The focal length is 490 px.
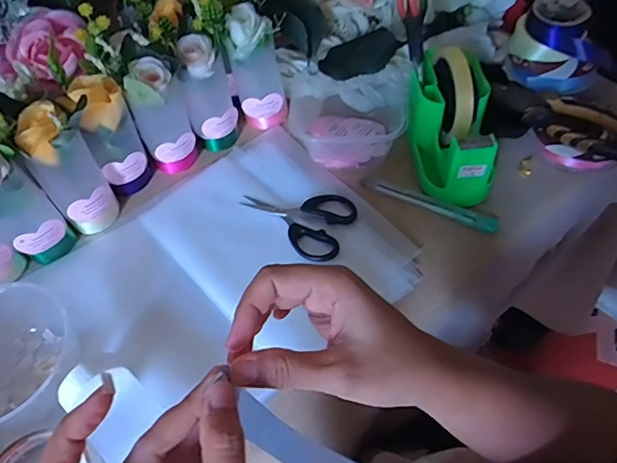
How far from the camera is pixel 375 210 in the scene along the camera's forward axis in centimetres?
48.7

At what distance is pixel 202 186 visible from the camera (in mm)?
519

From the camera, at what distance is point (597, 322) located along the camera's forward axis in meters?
0.988

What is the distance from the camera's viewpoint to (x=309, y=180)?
51.3 cm

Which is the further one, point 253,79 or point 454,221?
point 253,79

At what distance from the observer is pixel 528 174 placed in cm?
50.9

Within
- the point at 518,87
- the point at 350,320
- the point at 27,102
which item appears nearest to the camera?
the point at 350,320

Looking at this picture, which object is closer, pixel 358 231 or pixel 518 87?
pixel 358 231

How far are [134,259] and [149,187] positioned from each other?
9.5 centimetres

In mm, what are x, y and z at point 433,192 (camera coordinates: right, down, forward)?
(123, -39, 488)

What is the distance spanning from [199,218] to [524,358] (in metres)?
0.689

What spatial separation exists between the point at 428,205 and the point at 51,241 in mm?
365

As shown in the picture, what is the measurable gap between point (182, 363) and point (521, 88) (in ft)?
1.493

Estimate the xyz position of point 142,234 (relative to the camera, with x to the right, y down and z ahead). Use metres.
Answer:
(-0.167, 0.003, 0.490)

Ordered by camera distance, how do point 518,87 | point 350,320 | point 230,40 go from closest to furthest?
point 350,320, point 230,40, point 518,87

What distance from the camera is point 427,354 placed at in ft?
0.884

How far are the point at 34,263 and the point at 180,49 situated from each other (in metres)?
0.257

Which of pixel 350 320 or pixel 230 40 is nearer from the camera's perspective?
pixel 350 320

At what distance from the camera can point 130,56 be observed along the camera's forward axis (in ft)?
1.492

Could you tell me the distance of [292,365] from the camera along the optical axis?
0.252 m

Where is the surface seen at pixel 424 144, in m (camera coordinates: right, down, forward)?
(0.119, -0.091, 0.506)

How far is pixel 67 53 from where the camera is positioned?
1.504ft

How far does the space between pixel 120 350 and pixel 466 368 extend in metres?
0.284
